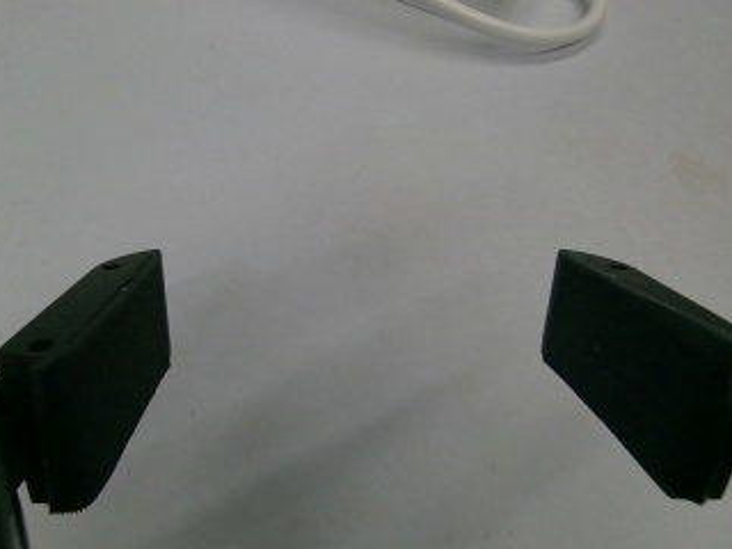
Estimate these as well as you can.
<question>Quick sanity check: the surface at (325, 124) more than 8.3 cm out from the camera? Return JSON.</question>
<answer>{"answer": true}</answer>
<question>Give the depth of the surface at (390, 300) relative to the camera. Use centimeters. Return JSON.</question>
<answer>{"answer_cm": 14.9}</answer>
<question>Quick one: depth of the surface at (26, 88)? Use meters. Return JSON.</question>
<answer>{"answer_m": 0.164}</answer>
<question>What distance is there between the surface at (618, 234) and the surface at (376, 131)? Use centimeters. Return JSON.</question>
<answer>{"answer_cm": 9.1}</answer>
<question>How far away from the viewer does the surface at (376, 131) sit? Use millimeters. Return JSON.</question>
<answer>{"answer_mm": 181}</answer>
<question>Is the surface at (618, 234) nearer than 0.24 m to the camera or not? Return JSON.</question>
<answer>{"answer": true}</answer>
